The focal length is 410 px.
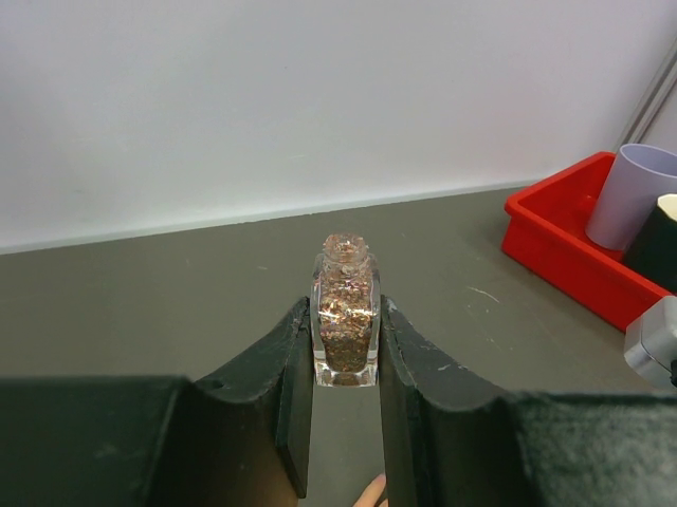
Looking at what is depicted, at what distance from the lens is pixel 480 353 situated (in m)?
0.424

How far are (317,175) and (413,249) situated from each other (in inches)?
6.85

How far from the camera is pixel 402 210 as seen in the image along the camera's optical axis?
2.015 feet

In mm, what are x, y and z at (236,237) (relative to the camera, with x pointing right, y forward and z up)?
(-138, 531, 22)

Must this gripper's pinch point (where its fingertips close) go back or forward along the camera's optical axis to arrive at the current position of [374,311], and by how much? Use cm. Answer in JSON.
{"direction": "back", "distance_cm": 3.0}

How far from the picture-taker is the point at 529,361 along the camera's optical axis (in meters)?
0.422

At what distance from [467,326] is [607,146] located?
570 millimetres

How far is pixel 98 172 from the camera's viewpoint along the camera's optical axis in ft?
1.583

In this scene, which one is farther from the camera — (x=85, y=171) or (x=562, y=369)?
(x=85, y=171)

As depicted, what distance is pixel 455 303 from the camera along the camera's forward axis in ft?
1.560

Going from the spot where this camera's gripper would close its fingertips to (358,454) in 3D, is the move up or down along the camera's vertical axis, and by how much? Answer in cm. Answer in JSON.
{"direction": "down", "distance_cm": 14.4}

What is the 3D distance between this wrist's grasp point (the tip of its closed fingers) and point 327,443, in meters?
0.233

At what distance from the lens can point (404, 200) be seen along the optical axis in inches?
26.06

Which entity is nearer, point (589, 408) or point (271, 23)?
point (589, 408)

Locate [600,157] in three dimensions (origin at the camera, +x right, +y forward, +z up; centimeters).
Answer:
(39.9, 63.6, 15.0)

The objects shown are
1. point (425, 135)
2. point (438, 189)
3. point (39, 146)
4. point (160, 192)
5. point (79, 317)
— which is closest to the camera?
point (79, 317)

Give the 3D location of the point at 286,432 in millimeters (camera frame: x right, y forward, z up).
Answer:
(-11, 81, -35)

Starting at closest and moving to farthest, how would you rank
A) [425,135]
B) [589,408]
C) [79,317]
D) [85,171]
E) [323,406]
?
1. [589,408]
2. [323,406]
3. [79,317]
4. [85,171]
5. [425,135]

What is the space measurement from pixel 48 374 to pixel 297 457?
0.367 meters

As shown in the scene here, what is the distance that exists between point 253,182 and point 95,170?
188 millimetres

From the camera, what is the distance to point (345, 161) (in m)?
0.595

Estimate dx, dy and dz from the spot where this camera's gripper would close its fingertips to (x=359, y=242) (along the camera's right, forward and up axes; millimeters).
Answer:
(4, -23, 23)

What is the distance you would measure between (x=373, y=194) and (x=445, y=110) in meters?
0.162

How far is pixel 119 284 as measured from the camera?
0.451 meters

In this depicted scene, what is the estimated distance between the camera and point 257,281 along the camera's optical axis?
473mm

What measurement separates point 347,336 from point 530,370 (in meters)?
0.362

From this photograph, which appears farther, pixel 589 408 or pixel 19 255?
pixel 19 255
